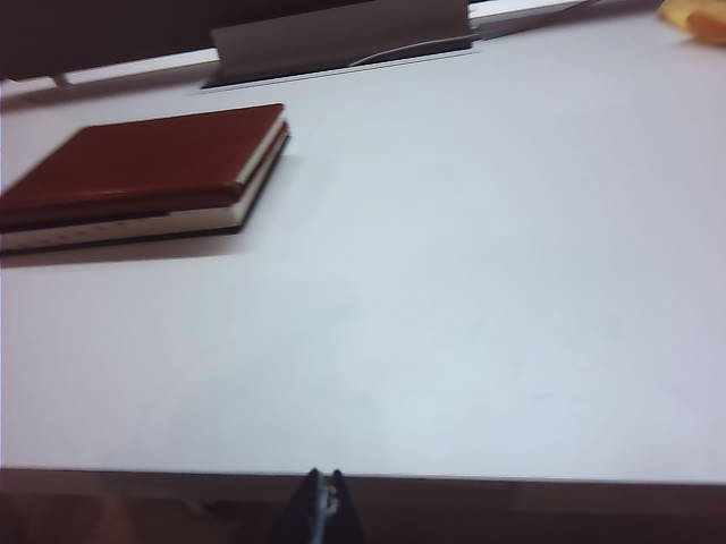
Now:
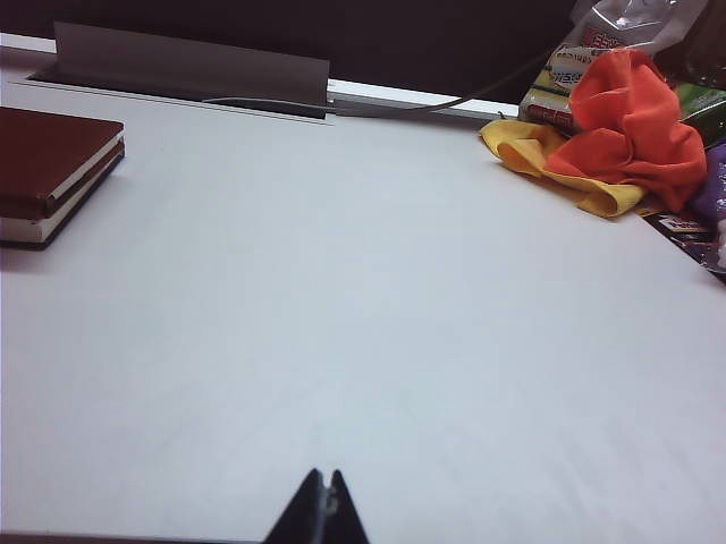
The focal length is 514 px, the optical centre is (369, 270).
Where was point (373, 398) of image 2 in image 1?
[574, 326]
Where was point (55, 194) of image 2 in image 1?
[239, 180]
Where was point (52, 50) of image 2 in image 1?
[216, 58]
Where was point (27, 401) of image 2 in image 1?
[249, 361]
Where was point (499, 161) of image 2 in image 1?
[690, 37]
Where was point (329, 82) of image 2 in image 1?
[470, 8]
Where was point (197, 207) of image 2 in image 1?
[361, 167]
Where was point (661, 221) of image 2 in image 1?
out of view
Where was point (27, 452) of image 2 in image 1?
[256, 404]
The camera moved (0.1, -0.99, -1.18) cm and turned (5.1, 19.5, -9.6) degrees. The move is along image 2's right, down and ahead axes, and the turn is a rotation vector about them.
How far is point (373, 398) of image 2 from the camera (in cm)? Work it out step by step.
Same point in image 1: (574, 326)
Lens distortion: small
Corrected for the turn = (574, 326) rotated by (-5.1, -19.5, 9.6) degrees = (376, 385)
Parallax in y = 385 − 398 = -13 px
Pixels from centre = 385 − 270 = 115 px
Depth = (focal length × move down − pixels from centre × move ahead) / parallax = (514 × (-0.99) − 115 × (-1.18)) / (-13) = (-508.86 − (-135.7)) / (-13) = -373.16 / (-13) = 28.7 cm
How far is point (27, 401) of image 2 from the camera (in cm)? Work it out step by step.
Same point in image 1: (249, 361)
Lens distortion: small
Corrected for the turn = (249, 361) rotated by (-5.1, -19.5, 9.6) degrees = (14, 386)
Parallax in y = 386 − 401 = -15 px
Pixels from centre = 386 − 270 = 116 px
Depth = (focal length × move down − pixels from centre × move ahead) / parallax = (514 × (-0.99) − 116 × (-1.18)) / (-15) = (-508.86 − (-136.88)) / (-15) = -371.98 / (-15) = 24.8 cm
